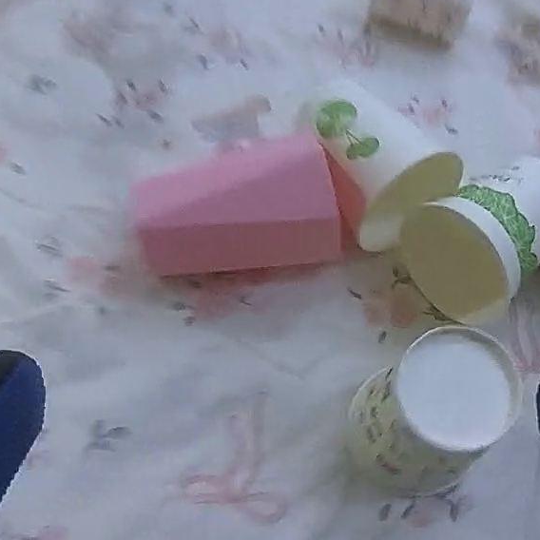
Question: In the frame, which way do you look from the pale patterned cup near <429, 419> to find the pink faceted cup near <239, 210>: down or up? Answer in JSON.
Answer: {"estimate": "up"}

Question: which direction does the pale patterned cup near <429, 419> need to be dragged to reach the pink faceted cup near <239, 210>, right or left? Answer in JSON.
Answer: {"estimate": "left"}

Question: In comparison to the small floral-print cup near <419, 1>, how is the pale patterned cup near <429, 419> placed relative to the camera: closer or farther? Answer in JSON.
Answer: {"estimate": "closer"}

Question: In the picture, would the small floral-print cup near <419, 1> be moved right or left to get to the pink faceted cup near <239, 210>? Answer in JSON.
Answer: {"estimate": "left"}

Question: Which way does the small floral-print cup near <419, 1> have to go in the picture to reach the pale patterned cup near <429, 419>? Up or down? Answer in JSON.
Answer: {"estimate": "down"}

